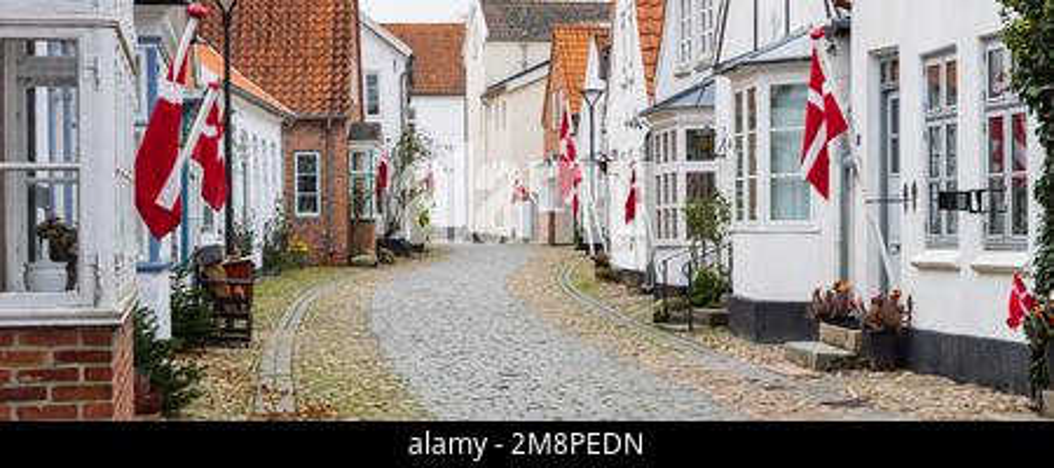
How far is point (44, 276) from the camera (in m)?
8.71
